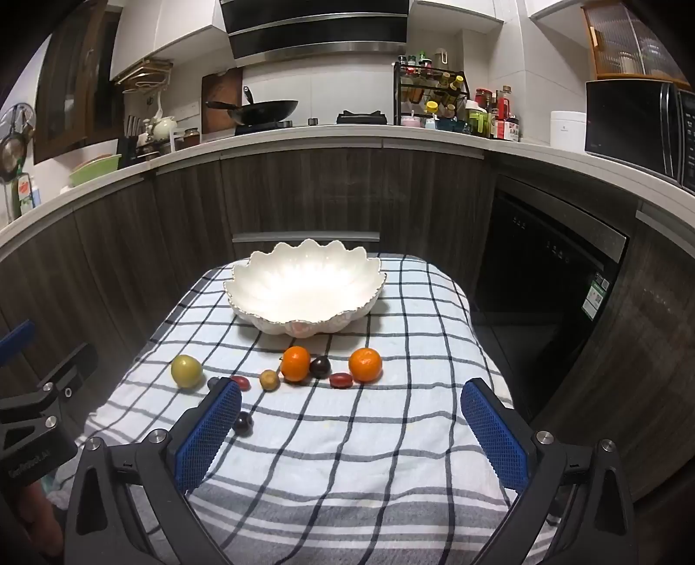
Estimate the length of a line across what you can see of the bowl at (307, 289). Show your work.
Physical span ≈ 26.3 cm
Edge pixels: (228, 297), (385, 279)
Apparent span = √((385 - 228)² + (297 - 279)²) = 158 px
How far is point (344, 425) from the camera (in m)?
0.278
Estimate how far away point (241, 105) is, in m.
1.077
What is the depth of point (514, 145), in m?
0.539
